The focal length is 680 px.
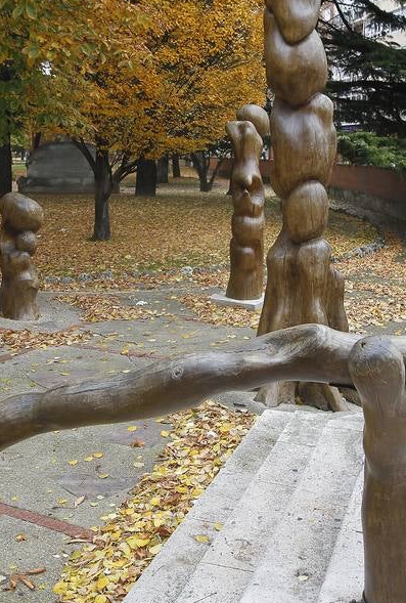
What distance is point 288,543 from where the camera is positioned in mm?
3552

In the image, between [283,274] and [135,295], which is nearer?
[283,274]

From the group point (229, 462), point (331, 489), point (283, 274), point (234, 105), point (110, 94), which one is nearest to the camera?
point (331, 489)

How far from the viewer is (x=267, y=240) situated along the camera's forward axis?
58.4 ft

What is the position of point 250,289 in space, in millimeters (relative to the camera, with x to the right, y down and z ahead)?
(718, -193, 10473)

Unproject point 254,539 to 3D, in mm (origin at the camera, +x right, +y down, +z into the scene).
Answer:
(273, 1266, 3774)

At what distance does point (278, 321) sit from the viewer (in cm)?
612

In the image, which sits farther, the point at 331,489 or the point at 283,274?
the point at 283,274

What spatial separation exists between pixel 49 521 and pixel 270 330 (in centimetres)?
253

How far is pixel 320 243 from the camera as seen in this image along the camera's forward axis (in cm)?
610

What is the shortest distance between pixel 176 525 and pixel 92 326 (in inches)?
214

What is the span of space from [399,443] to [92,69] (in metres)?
12.1

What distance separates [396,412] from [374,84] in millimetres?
18214

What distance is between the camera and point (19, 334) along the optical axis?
899cm

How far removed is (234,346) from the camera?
2.76 meters

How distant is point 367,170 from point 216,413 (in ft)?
76.2

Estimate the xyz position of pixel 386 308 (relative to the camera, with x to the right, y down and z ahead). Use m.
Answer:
(2.77, 0.10, 10.41)

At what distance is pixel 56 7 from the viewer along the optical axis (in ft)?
30.2

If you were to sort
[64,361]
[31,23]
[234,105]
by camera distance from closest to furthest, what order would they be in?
[64,361] → [31,23] → [234,105]

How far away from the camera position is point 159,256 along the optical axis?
1499 cm

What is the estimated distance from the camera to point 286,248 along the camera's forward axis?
6.16m

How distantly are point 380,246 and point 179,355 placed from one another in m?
15.4

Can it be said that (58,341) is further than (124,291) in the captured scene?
No
